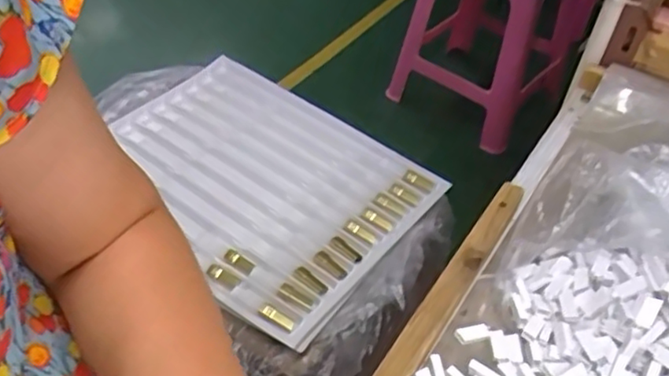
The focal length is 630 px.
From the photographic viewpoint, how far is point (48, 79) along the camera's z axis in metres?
0.261

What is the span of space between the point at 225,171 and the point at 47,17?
54.2 centimetres

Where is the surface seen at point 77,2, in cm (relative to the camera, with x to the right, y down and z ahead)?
(-11.1, -8.0, 27.1)

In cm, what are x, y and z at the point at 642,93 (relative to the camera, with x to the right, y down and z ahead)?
(32.4, -10.0, 66.0)

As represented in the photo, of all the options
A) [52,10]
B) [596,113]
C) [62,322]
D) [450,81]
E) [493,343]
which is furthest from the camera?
[450,81]

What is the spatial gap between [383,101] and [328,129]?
1.161 meters

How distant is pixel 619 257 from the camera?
0.457 m

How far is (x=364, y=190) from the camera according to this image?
79.4 cm

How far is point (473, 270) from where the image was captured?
462 millimetres

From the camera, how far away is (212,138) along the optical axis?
849 millimetres

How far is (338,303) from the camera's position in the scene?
68.7cm

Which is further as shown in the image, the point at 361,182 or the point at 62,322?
the point at 361,182

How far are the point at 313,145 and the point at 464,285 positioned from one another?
0.452 meters

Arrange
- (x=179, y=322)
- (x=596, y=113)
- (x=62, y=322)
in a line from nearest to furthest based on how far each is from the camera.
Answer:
(x=179, y=322)
(x=62, y=322)
(x=596, y=113)

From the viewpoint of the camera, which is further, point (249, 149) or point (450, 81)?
point (450, 81)

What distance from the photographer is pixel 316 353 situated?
0.649m

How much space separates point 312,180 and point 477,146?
0.929 m

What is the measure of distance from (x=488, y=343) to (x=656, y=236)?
0.138 m

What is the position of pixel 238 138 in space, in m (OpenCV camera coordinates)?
(-0.132, -0.067, 0.859)

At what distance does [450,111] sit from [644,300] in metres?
1.318

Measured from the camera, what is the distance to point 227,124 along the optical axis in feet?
2.870

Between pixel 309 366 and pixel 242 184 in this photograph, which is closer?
pixel 309 366

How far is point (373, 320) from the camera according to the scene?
66.6 cm
